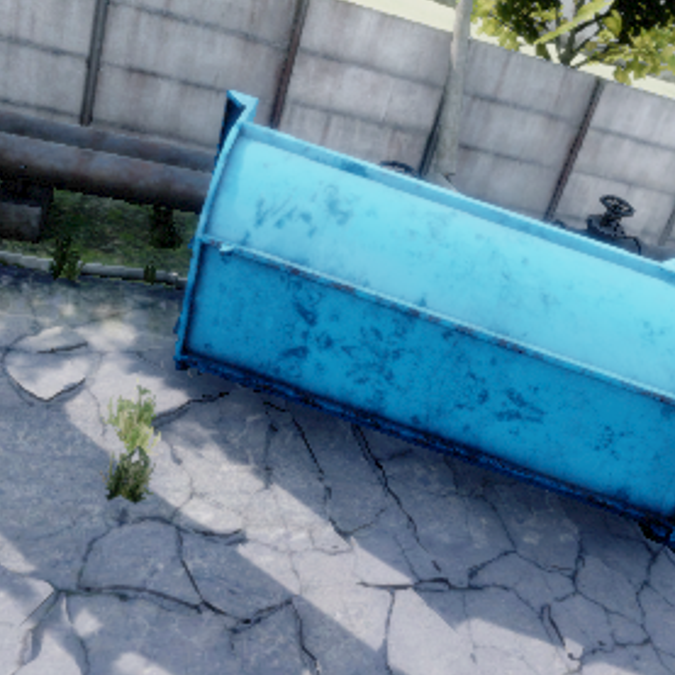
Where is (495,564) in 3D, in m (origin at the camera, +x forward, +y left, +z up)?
(7.41, -1.53, -2.11)

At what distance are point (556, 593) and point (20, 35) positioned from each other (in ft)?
35.2

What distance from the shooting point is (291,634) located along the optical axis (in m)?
6.15

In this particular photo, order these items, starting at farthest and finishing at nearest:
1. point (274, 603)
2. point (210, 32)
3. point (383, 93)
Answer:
point (383, 93), point (210, 32), point (274, 603)

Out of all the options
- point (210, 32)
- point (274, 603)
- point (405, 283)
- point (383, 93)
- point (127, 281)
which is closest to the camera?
point (274, 603)

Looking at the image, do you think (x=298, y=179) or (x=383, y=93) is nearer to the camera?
(x=298, y=179)

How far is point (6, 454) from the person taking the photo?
23.1 feet

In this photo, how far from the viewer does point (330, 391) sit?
777cm

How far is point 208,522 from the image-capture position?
6960mm

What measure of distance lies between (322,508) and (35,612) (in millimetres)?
2578

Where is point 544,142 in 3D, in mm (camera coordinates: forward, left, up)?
(14442, -4025, 3787)

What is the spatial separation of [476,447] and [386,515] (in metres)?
1.09

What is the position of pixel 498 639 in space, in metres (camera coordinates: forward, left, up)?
(6.62, -1.38, -2.50)

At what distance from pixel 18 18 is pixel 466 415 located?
9.15m

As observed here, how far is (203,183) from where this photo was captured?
1066 centimetres

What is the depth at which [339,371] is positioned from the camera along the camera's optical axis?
7621 mm

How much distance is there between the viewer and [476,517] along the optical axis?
792cm

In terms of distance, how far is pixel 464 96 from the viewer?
44.9ft

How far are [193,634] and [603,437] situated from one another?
3.94 m

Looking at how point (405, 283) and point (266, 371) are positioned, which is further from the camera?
point (266, 371)

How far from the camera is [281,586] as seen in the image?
6566 millimetres

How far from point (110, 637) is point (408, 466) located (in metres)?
3.46

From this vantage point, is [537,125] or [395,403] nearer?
[395,403]
